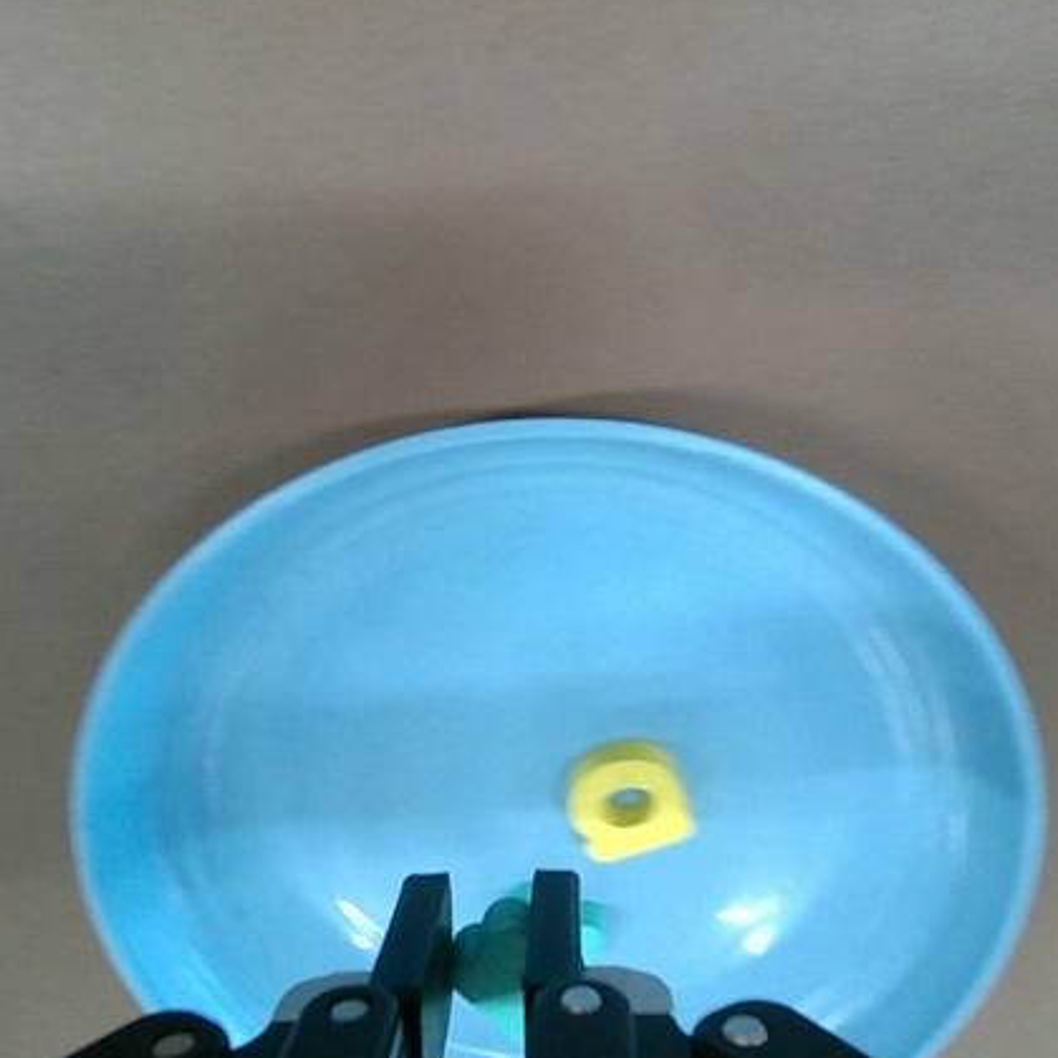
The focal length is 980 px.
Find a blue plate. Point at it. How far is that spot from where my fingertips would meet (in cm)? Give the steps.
Where the fingertips would meet: at (491, 931), depth: about 16.4 cm
Blue plate: at (357, 695), depth: about 20.6 cm
Forward = object depth - fingertip depth = 20.6 - 16.4 = 4.2 cm
Right of the fingertips: about -3.1 cm
Down from the fingertips: about -3.4 cm
Straight-line distance = sqrt(forward^2 + right^2 + down^2) = sqrt(4.2^2 + (-3.1)^2 + (-3.4)^2) = 6.2 cm
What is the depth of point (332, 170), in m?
0.169
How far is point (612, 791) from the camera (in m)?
0.213
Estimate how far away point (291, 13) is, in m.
0.159
